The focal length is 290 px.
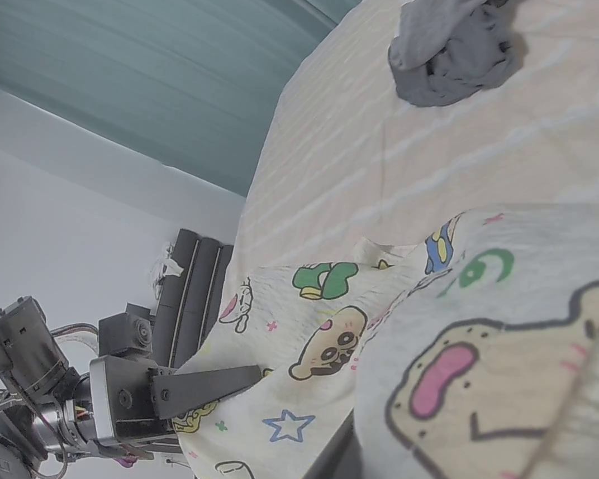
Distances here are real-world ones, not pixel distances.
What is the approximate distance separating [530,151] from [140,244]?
96.19 inches

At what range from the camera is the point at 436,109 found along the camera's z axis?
306 mm

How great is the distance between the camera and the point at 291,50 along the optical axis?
1425mm

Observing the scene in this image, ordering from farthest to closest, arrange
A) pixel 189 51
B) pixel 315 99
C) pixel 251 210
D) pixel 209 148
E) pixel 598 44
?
pixel 209 148
pixel 189 51
pixel 251 210
pixel 315 99
pixel 598 44

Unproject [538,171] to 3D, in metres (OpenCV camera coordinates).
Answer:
(0.177, -0.054, 0.166)

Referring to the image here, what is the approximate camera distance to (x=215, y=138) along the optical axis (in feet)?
6.898

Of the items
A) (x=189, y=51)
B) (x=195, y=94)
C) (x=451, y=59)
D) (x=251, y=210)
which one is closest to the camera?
(x=451, y=59)

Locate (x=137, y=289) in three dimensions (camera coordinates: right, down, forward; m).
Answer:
(-1.217, 0.352, 2.103)

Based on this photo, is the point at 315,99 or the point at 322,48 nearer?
the point at 315,99

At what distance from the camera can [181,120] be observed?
1.951 meters

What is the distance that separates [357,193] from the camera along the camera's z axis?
0.393 m

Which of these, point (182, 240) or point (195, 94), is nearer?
point (195, 94)

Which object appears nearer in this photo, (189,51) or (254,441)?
(254,441)

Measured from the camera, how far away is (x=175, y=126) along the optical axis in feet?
6.571

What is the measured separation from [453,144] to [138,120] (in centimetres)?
227.2

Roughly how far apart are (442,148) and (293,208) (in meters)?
0.364

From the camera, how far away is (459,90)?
262 millimetres

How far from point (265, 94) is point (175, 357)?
182.7cm

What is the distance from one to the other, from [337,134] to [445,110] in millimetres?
276

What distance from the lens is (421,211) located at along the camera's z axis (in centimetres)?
27.2

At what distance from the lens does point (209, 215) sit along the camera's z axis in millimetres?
2451

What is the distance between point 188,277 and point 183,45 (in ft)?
5.049

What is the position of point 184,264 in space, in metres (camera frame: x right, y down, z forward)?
(-0.880, 0.183, 2.235)
